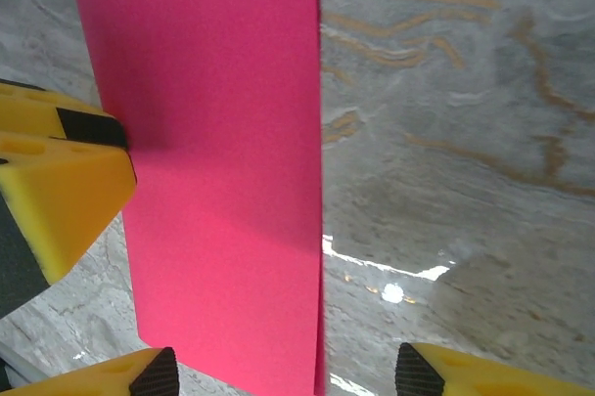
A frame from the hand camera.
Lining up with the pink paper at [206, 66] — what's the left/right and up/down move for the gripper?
Left 2.4 centimetres and up 6.4 centimetres.

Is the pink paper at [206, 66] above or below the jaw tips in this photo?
Above.

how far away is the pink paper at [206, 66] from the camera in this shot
Approx. 11.7 centimetres.

